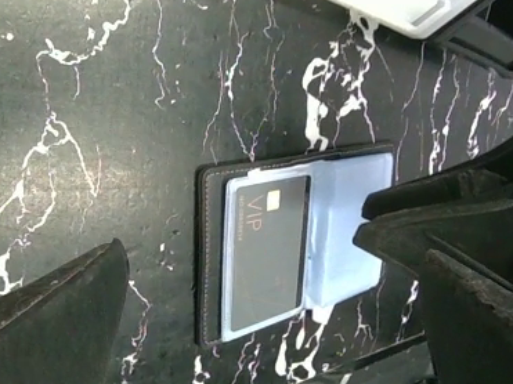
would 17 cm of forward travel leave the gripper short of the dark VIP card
no
